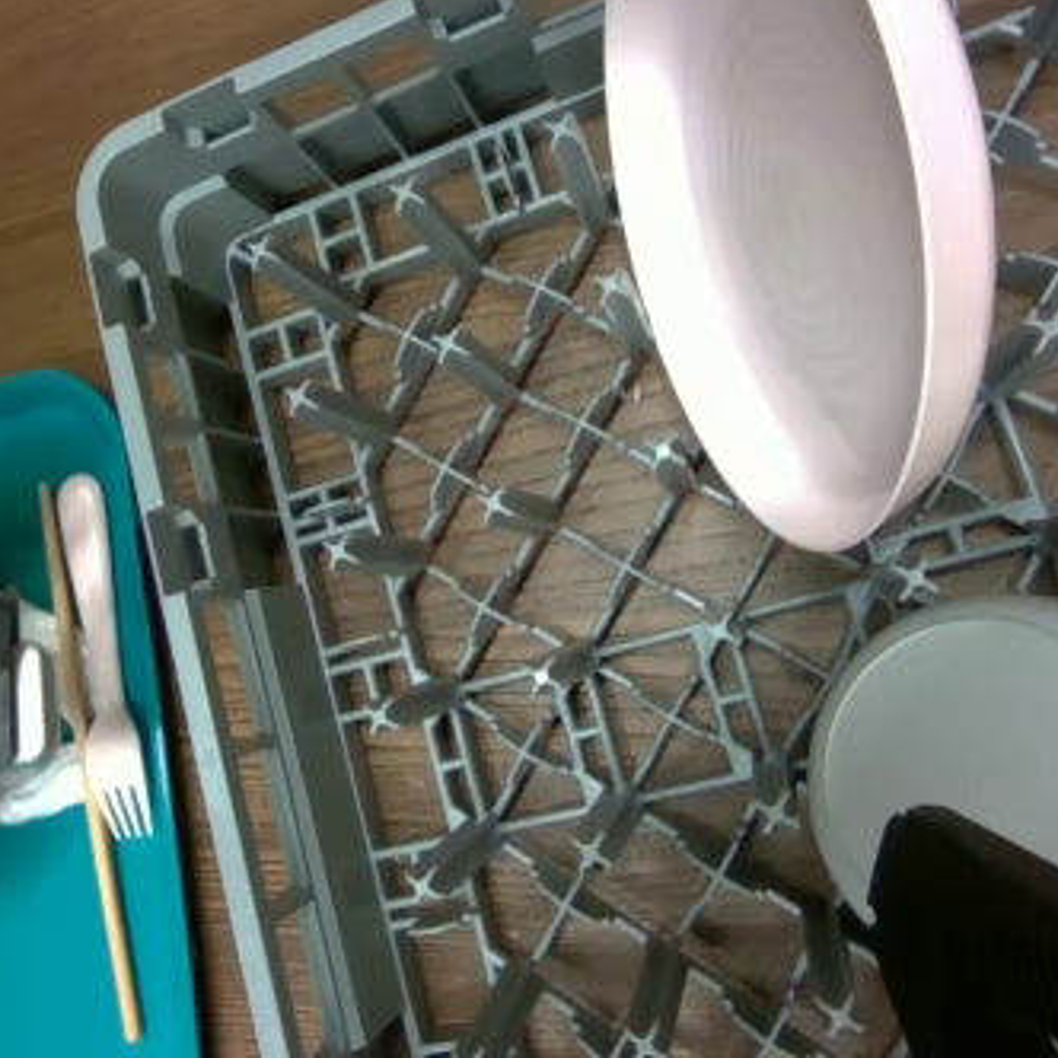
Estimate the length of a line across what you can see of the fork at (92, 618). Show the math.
Real size ≈ 15.7 cm
Edge pixels: (72, 480), (126, 839)
Size in pixels = √((126 − 72)² + (839 − 480)²) = 363 px
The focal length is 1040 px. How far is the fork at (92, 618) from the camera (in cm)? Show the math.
Depth = focal length × real size ÷ size in pixels = 1040 × 15.7 ÷ 363 = 45.0 cm
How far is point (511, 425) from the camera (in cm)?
40.3
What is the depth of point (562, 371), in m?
0.40
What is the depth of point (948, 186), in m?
0.18
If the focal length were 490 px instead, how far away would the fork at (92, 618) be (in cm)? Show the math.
Depth = focal length × real size ÷ size in pixels = 490 × 15.7 ÷ 363 = 21.2 cm
